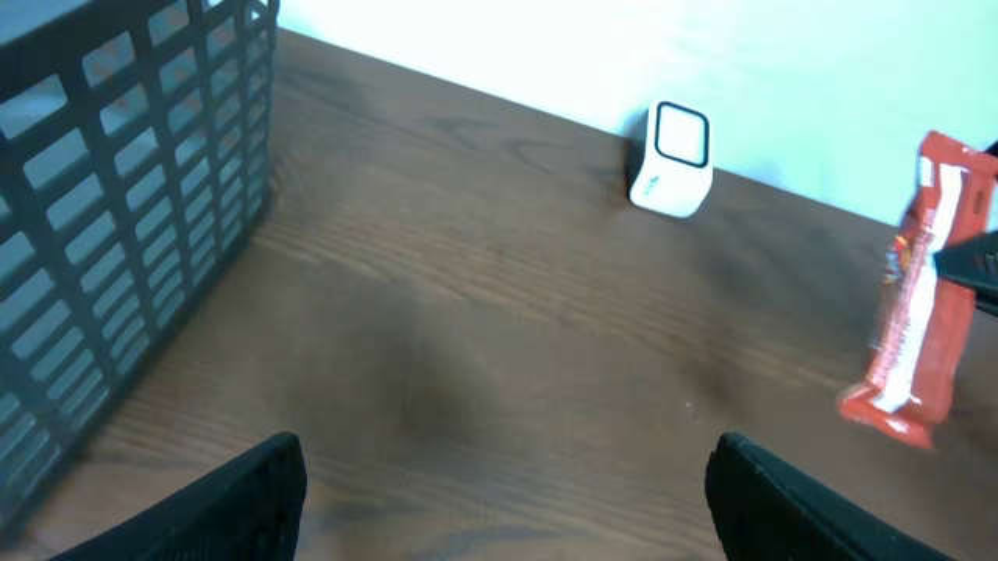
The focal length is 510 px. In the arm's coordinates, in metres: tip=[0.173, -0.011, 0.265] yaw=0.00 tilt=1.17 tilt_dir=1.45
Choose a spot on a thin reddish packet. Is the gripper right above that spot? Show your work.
Thin reddish packet: pixel (898, 399)
Where the gripper would land: below the image
Offset right in the image ≈ 0.254 m
Offset up in the image ≈ 0.093 m
Image right, in the arm's axes = (cos(yaw), sin(yaw)) = (cos(0.00), sin(0.00)) = (1.000, 0.000)
Image up, in the arm's axes = (-sin(yaw), cos(yaw)) = (0.000, 1.000)
Move = offset right × image right + offset up × image up = 0.254 × (1.000, 0.000) + 0.093 × (0.000, 1.000) = (0.254, 0.093) m
New position = tip + move = (0.173, -0.011) + (0.254, 0.093) = (0.427, 0.082) m
Length of the move = √(0.254² + 0.093²) = 0.270 m
Lined up (within 0.02 m)? 0.270 ≥ 0.02, so no
